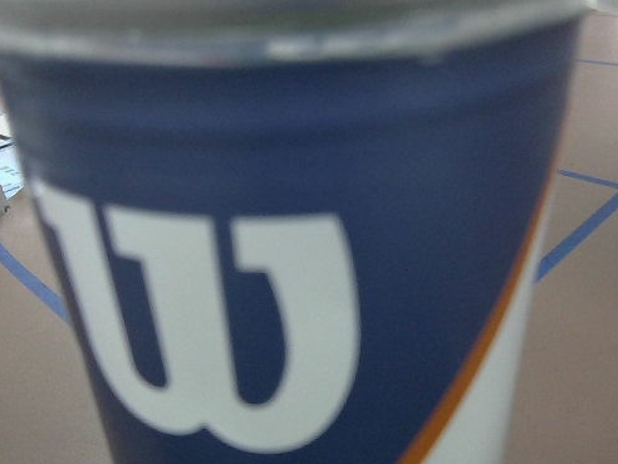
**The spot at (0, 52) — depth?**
20 centimeters.

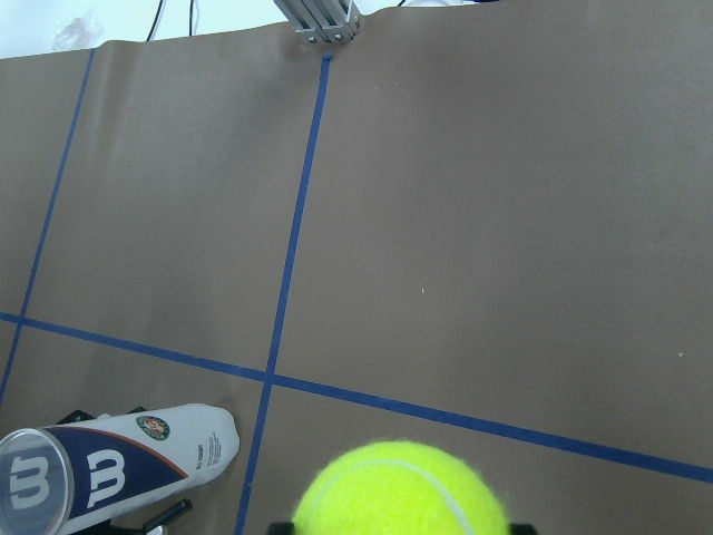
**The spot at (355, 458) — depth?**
16 centimeters.

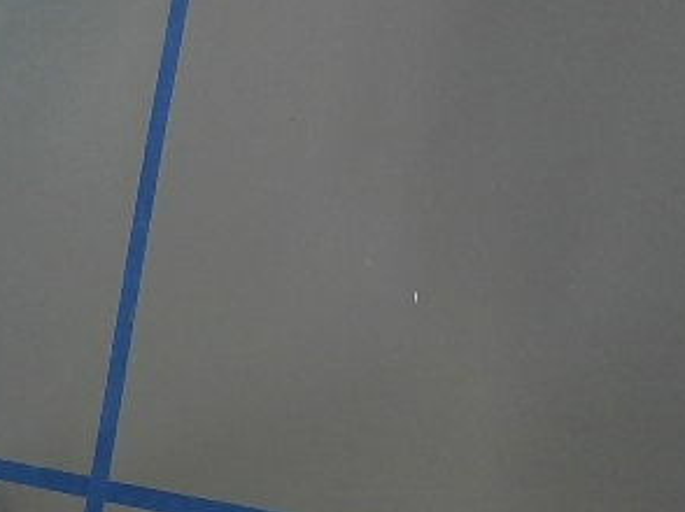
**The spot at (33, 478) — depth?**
53 centimeters.

